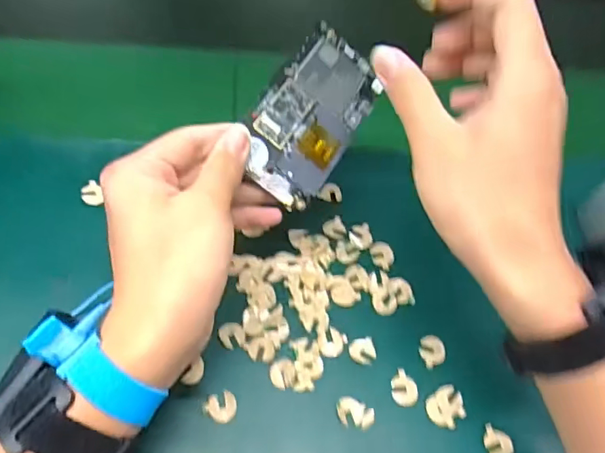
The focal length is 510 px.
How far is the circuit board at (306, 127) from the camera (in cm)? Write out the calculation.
Edges: (349, 43), (259, 186)
True size ~ 11.2 cm
Size in pixels = sqrt((349 - 259)**2 + (186 - 43)**2) = 169 px
Distance from the camera = focal length * true size / size in pixels = 510 * 11.2 / 169 = 33.8 cm
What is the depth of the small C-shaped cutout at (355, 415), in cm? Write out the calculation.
Edges: (336, 412), (374, 412)
True size ~ 2.4 cm
Size in pixels = 374 - 336 = 38 px
Distance from the camera = focal length * true size / size in pixels = 510 * 2.4 / 38 = 32.2 cm
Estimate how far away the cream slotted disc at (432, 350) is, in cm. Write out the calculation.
Edges: (431, 335), (431, 369)
True size ~ 2.4 cm
Size in pixels = 369 - 335 = 34 px
Distance from the camera = focal length * true size / size in pixels = 510 * 2.4 / 34 = 36.0 cm
